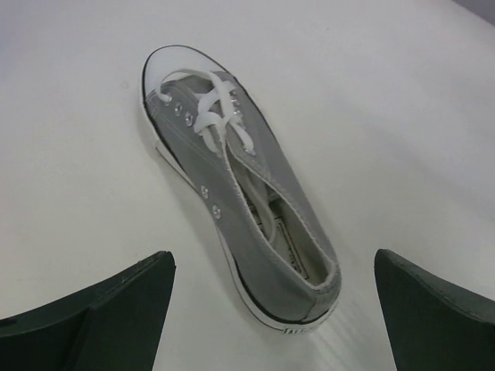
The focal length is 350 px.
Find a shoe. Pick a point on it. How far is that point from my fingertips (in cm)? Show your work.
Where the fingertips would meet: at (272, 259), depth ≈ 14.9 cm
Shoe: at (213, 134), depth ≈ 19.6 cm
Ahead = object depth − fingertip depth = 19.6 − 14.9 = 4.7 cm
Right of the fingertips ≈ -3.3 cm
Down from the fingertips ≈ -6.4 cm
Straight-line distance = √(ahead² + right² + down²) = √(4.7² + (-3.3)² + (-6.4)²) = 8.6 cm
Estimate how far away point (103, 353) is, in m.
0.09
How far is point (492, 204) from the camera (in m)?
0.28
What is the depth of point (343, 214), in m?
0.27
